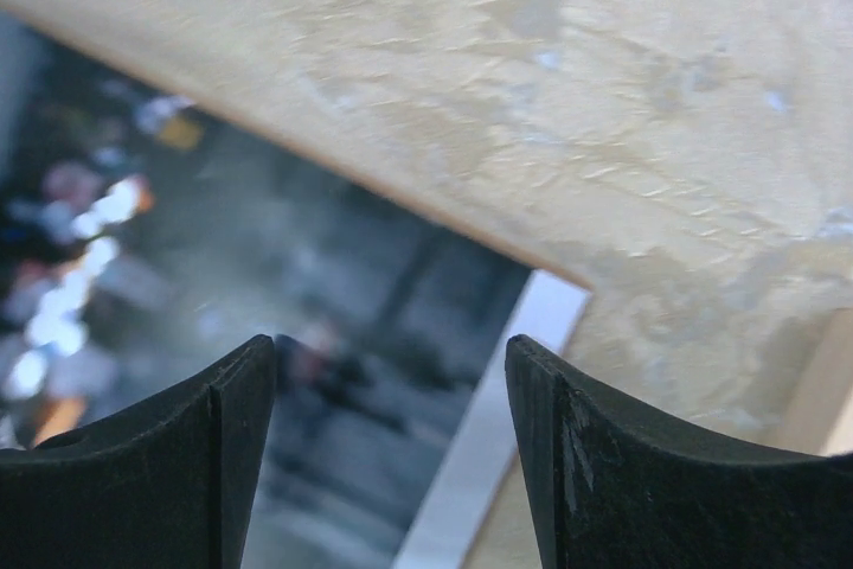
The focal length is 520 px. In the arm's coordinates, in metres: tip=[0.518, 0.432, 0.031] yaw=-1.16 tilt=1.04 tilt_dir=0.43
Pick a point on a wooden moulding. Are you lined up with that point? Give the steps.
Wooden moulding: at (834, 423)
Where the gripper would land if it went straight down: (391, 346)
Error right in the image ≈ 0.122 m
Error up in the image ≈ -0.021 m
Image right, in the arm's axes = (cos(yaw), sin(yaw)) = (cos(-1.16), sin(-1.16)) = (0.399, -0.917)
Image up, in the arm's axes = (-sin(yaw), cos(yaw)) = (0.917, 0.399)
Move = error right × image right + error up × image up = 0.122 × (0.399, -0.917) + (-0.021) × (0.917, 0.399) = (0.029, -0.120) m
Goal = tip + move = (0.518, 0.432) + (0.029, -0.120) = (0.547, 0.312) m
Length of the move = √(0.029² + (-0.120)²) = 0.123 m
Lined up (within 0.02 m)? 0.123 ≥ 0.02, so no
